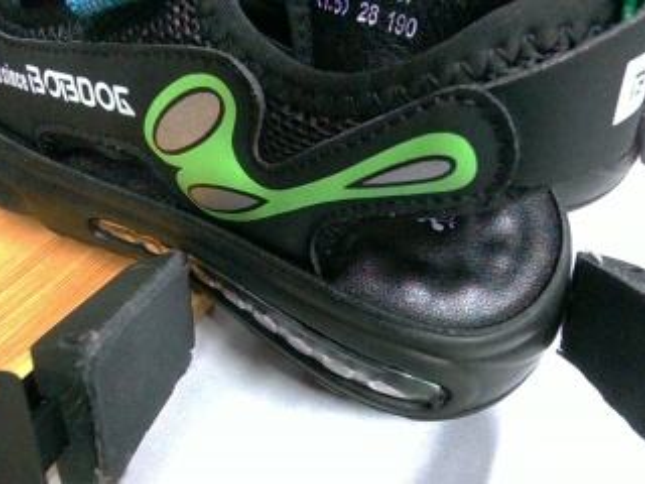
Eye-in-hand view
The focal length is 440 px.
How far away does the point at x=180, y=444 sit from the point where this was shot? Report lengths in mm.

About 103 mm.

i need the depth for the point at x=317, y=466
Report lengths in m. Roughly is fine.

0.10 m from the camera.

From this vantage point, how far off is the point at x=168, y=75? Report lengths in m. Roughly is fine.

Around 0.07 m.

